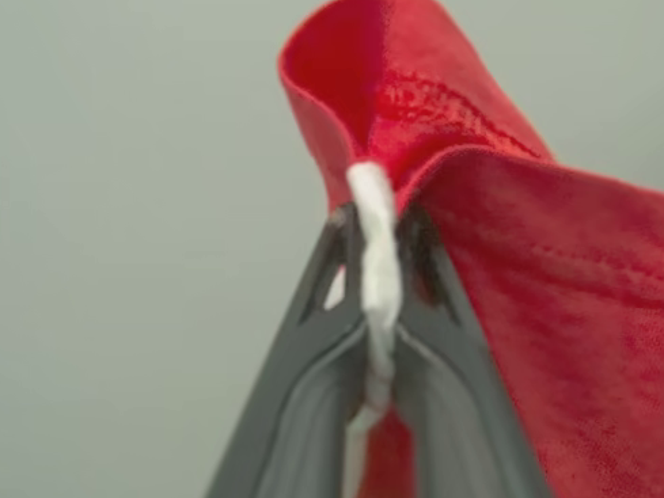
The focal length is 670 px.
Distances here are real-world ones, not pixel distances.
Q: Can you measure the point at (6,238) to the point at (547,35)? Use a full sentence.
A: The 3D distance between the point at (6,238) and the point at (547,35) comes to 27.3 in.
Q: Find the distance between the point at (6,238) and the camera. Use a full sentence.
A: The camera sees the point at (6,238) at a depth of 20.2 in.
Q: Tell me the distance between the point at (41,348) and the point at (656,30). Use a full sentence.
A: The real-world distance between the point at (41,348) and the point at (656,30) is approximately 38.2 in.
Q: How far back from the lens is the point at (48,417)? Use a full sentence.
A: Looking through the camera, the point at (48,417) is about 21.6 in away.
